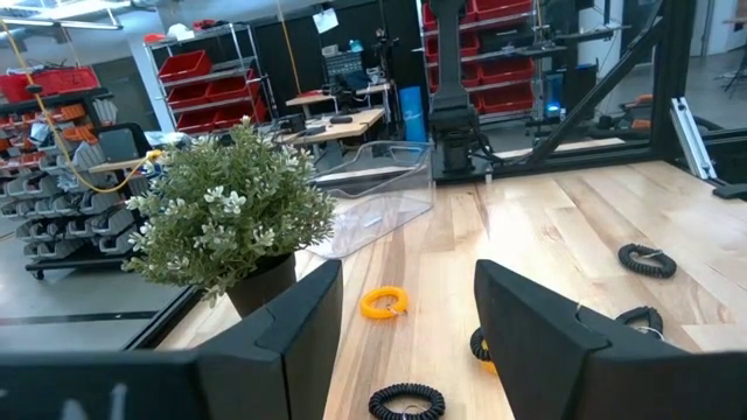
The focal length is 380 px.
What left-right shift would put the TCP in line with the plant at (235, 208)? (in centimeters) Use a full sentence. Centering the tool tip on the plant at (235, 208) calls for a sideways translation of 12.9 cm to the left.
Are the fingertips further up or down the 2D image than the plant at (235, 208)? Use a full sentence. The fingertips are further down in the 2D image.
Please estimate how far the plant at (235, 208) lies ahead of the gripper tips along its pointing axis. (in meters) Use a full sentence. The remaining forward travel before the fingers are even with the plant at (235, 208) is 0.201 m.
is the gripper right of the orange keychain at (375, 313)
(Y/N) Y.
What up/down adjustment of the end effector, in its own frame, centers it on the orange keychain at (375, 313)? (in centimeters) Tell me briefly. It's 18.9 cm down.
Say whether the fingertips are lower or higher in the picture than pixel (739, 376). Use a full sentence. In the picture, the fingertips appear higher than pixel (739, 376).
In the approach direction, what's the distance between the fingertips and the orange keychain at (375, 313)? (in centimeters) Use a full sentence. Ignoring sideways offset, the orange keychain at (375, 313) is ahead of the fingertips along the approach axis by 25.6 cm.
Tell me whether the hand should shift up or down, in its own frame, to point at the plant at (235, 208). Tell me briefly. Shift down.
